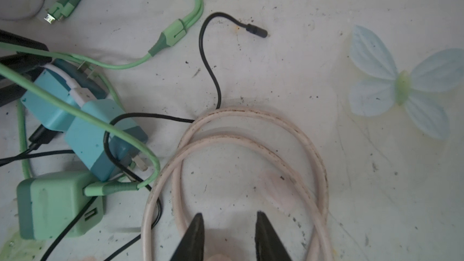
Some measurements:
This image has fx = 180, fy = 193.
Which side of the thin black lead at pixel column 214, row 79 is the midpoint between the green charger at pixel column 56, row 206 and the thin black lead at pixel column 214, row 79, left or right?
left
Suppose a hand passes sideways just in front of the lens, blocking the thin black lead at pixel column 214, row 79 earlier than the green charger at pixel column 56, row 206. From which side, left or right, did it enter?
right
